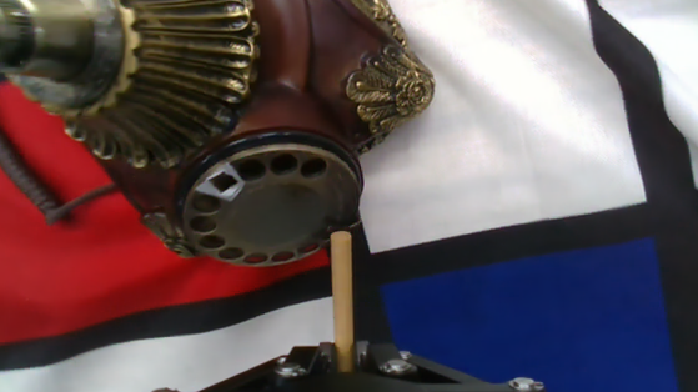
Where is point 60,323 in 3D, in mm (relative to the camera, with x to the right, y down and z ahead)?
(-201, 89, 396)

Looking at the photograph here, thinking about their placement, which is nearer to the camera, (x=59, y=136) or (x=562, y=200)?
(x=562, y=200)

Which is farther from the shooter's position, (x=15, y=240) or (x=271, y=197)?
(x=15, y=240)

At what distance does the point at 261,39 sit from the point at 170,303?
211 millimetres

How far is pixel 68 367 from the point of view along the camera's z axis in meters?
0.403

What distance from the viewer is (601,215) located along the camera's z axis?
318mm

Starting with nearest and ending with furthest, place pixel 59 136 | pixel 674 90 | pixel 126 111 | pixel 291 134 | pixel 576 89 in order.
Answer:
pixel 126 111 → pixel 291 134 → pixel 674 90 → pixel 576 89 → pixel 59 136

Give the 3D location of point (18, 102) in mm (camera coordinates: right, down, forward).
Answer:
(-213, -60, 367)

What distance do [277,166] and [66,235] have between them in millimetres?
214

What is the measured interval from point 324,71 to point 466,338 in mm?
188

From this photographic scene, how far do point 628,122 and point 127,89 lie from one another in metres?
0.252

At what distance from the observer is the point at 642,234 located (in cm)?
31.6

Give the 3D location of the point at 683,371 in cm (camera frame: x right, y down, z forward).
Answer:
(19.5, 10.2, 32.8)

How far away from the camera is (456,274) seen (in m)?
0.341

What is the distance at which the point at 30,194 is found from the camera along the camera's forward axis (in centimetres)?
36.7

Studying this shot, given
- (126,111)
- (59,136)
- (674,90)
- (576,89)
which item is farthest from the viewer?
(59,136)

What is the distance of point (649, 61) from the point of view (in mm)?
281

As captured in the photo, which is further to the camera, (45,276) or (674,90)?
(45,276)

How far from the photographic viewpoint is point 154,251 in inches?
14.69

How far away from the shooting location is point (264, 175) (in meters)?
0.241

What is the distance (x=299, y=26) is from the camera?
25.6cm

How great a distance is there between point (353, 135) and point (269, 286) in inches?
5.07

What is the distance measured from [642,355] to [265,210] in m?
0.239
